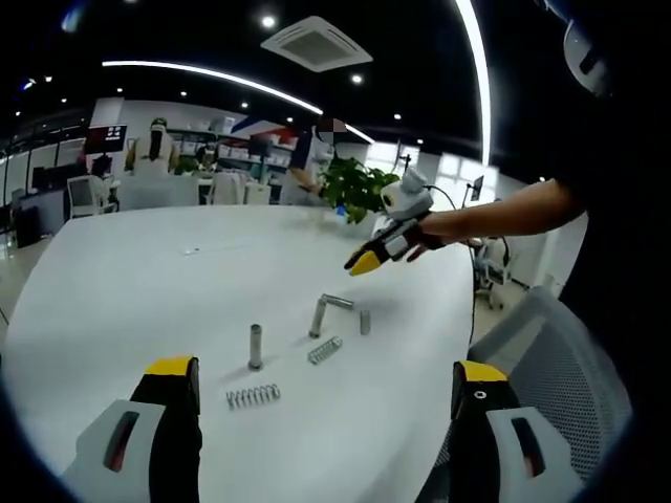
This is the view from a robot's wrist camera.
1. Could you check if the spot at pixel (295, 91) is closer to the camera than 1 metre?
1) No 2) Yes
1
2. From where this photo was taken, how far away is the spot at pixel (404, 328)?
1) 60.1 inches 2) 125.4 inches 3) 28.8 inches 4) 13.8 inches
4
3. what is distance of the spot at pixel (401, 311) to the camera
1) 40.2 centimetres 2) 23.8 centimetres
1
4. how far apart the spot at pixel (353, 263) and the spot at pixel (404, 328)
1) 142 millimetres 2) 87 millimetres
1
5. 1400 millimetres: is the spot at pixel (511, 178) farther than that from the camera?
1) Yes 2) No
1
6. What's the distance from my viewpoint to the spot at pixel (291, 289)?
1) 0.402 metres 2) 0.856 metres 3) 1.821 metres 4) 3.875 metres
1
